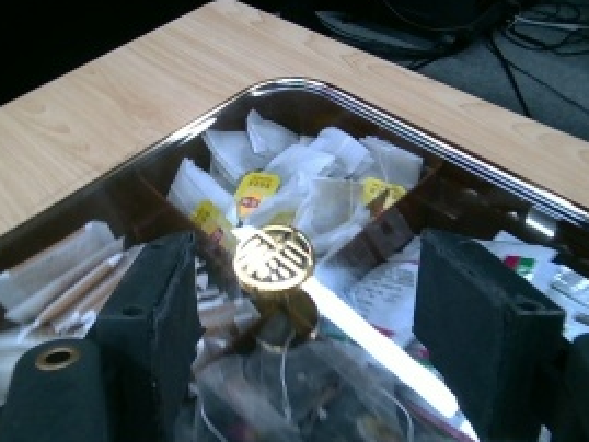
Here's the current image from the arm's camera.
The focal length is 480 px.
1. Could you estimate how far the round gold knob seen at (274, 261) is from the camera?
Depth: 0.188 m.
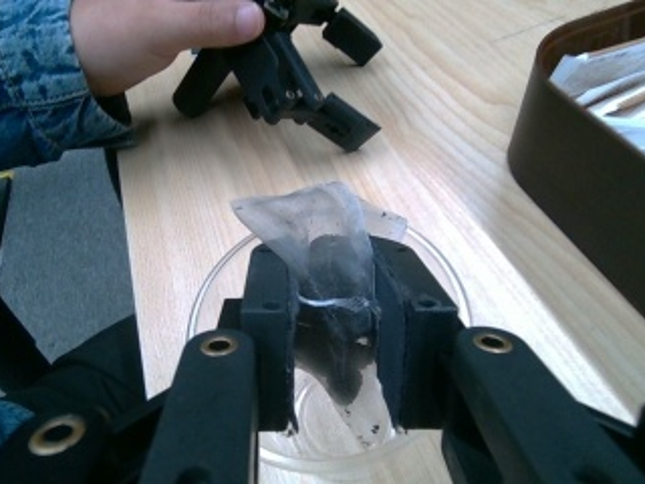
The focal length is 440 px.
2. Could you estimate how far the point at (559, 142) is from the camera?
Depth: 0.209 m.
